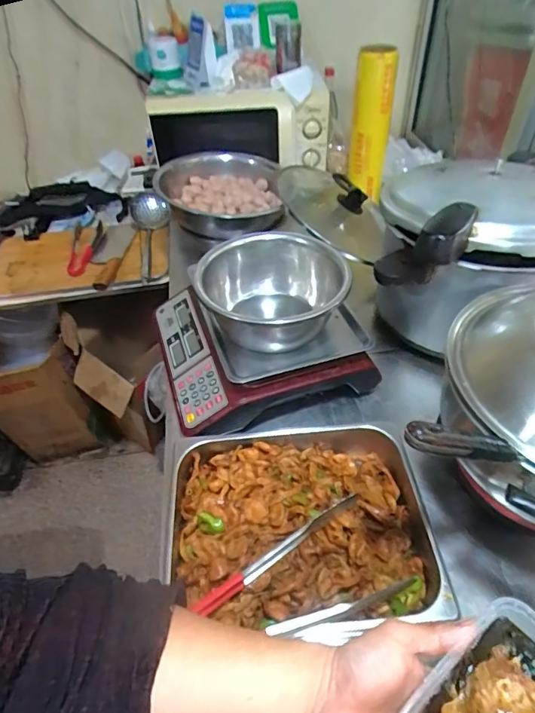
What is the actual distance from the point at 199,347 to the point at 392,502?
39.7 centimetres

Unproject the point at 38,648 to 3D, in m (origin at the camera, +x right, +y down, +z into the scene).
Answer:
(-0.140, 0.178, 0.269)

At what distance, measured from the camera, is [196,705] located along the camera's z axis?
29.0cm

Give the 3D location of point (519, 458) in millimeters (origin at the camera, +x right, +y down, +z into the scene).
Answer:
(237, 96, 416)

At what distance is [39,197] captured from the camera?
135.0 cm

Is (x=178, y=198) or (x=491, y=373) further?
(x=178, y=198)

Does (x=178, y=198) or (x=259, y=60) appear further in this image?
(x=259, y=60)

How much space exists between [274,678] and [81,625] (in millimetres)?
135

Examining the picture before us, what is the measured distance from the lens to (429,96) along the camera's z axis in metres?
1.438

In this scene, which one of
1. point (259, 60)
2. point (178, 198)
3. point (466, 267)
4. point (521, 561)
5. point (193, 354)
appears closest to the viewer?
point (521, 561)

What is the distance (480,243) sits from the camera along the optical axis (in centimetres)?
62.1

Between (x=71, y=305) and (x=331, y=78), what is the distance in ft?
3.364

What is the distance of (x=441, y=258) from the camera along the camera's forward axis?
597 millimetres

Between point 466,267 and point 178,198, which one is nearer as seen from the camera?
point 466,267

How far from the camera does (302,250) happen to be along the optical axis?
2.411ft

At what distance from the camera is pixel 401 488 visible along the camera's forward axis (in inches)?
24.13

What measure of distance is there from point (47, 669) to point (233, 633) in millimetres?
124

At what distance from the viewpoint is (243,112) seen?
113.1cm

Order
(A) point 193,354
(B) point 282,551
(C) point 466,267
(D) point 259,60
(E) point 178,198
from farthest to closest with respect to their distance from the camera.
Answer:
(D) point 259,60, (E) point 178,198, (A) point 193,354, (C) point 466,267, (B) point 282,551

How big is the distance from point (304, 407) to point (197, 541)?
295mm

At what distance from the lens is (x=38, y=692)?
0.264m

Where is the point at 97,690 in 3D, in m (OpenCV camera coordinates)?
(-0.105, 0.206, 0.272)

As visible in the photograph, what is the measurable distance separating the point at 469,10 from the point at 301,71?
0.489 m
